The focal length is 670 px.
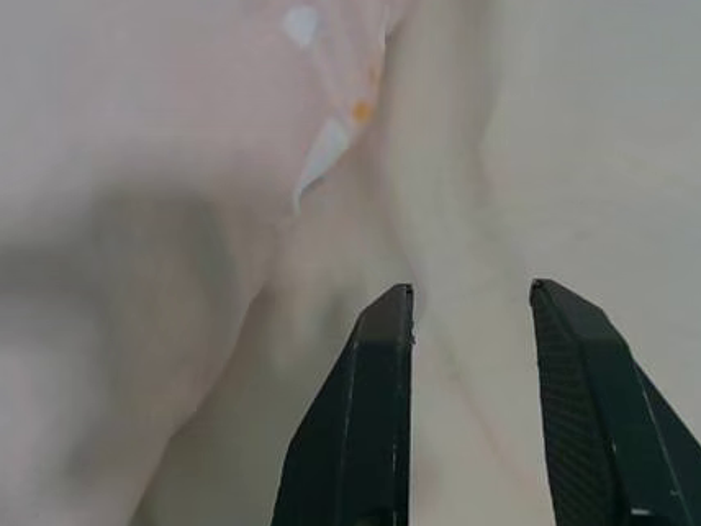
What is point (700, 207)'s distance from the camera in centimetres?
27.1

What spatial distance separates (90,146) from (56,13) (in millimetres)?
31

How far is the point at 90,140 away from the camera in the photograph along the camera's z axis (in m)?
0.155

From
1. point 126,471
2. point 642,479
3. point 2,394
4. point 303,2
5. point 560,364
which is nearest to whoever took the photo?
point 642,479

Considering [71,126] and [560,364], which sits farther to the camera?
[71,126]

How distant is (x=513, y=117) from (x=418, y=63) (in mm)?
50

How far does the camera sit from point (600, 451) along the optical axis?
7.4 centimetres

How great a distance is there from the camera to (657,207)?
272 mm

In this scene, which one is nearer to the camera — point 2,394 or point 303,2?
point 2,394

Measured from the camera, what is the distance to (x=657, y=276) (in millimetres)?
259

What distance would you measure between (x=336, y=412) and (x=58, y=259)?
0.096m

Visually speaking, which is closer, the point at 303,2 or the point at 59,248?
the point at 59,248

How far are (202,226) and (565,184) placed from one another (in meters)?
0.171

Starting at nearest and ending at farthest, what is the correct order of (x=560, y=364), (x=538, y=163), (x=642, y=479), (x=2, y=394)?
(x=642, y=479)
(x=560, y=364)
(x=2, y=394)
(x=538, y=163)

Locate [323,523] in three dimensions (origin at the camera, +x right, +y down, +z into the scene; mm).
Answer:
(-3, 26, 68)

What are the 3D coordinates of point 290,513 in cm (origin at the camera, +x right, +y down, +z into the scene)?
(-0.6, 2.5, 7.0)

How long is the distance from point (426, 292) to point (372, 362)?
175 mm

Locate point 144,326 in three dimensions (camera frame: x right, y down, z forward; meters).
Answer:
(-0.049, 0.015, 0.164)

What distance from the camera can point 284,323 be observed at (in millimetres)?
246

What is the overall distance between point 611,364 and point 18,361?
0.400 feet

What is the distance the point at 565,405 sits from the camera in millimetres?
89

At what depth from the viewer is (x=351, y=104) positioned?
0.704ft

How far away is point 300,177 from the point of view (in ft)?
0.654
